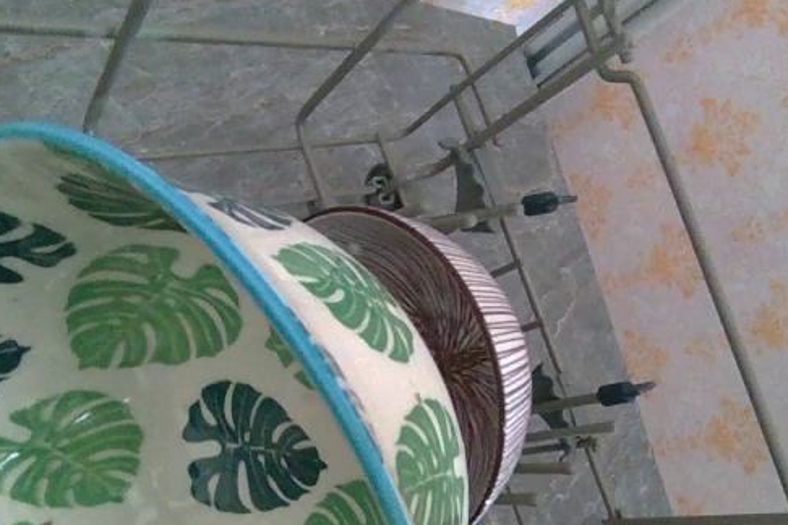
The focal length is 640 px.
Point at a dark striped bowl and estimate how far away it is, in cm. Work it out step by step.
Location: (458, 326)
Edges: (379, 209), (516, 463)
Size in pixels = √((516 − 379)² + (463 − 209)²) = 289 px
Physical size ≈ 8.3 cm
Distance from the camera = focal length × physical size ÷ size in pixels = 640 × 8.3 ÷ 289 = 18.4 cm
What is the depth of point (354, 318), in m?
0.081
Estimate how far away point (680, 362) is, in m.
0.501
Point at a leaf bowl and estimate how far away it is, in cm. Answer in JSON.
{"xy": [156, 415], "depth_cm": 15.0}
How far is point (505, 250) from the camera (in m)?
0.413
